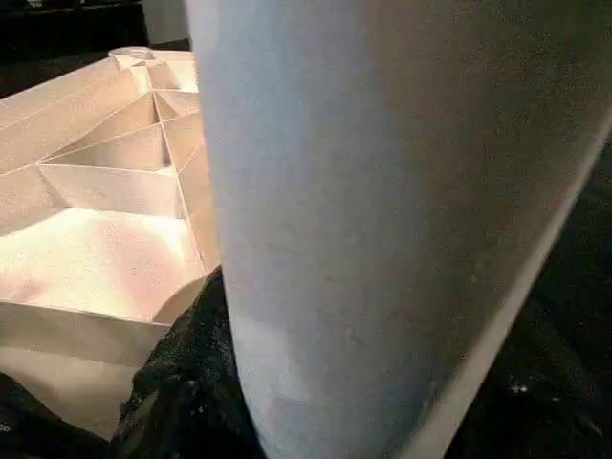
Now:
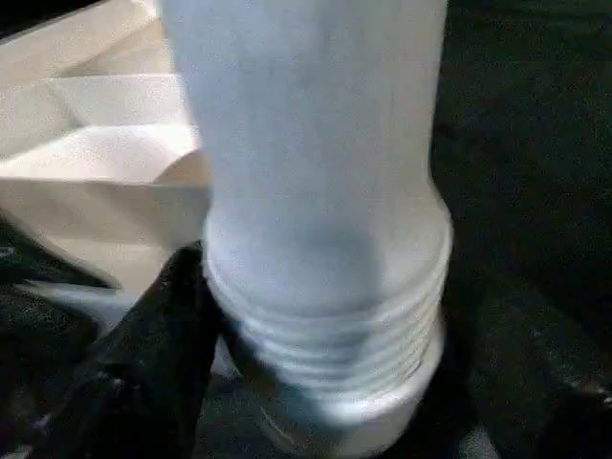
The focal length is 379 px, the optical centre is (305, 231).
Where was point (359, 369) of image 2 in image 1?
out of view
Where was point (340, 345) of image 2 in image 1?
out of view
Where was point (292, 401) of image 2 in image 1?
out of view
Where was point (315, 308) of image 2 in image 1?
out of view
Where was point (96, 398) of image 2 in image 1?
on the gripper
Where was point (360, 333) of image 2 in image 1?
out of view
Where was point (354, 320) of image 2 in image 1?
out of view
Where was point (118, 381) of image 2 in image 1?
on the gripper
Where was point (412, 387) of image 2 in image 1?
out of view
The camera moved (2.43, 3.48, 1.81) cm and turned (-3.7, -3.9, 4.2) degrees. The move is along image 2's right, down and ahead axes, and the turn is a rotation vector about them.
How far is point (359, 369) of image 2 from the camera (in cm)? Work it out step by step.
Same point in image 1: out of view, so can't triangulate
Depth by eye ≈ 7.2 cm
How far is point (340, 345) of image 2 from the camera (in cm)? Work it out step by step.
Same point in image 1: out of view, so can't triangulate
Depth by eye ≈ 6.7 cm
